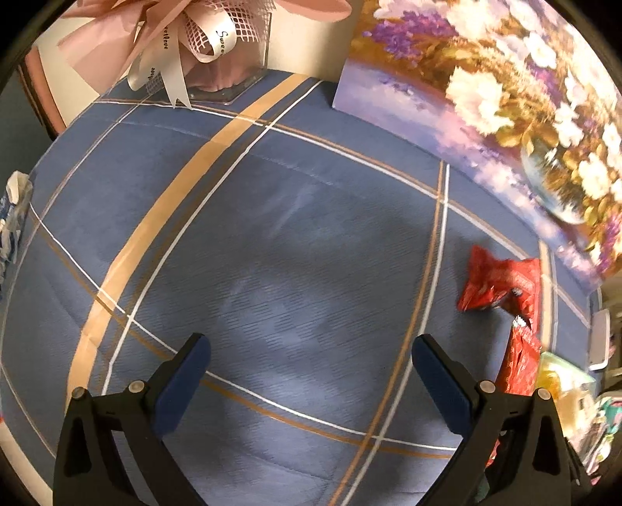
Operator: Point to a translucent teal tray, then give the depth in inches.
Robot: not in frame
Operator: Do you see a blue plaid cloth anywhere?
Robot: yes
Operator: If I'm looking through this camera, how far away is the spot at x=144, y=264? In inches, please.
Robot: 6.0in
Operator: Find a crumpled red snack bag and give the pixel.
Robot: x=501, y=284
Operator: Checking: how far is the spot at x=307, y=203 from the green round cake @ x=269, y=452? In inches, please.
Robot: no green round cake in view
